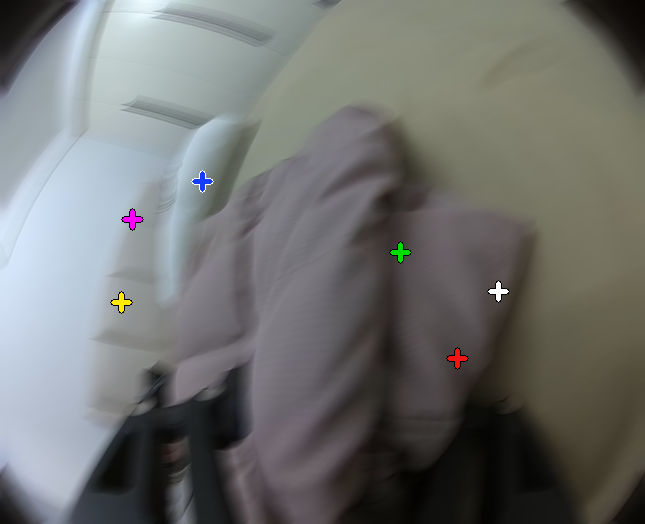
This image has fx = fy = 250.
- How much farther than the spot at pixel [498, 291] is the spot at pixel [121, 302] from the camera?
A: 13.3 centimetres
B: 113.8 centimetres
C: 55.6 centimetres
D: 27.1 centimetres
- B
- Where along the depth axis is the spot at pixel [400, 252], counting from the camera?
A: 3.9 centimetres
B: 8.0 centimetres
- B
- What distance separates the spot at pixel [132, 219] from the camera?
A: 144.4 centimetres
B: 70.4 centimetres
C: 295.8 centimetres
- A
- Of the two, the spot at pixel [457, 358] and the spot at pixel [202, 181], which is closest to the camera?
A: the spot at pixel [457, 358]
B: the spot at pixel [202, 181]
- A
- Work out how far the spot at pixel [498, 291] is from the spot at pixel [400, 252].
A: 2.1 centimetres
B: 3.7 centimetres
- B
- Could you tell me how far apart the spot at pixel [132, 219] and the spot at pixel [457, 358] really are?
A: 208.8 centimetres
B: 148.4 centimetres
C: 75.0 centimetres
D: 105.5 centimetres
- A
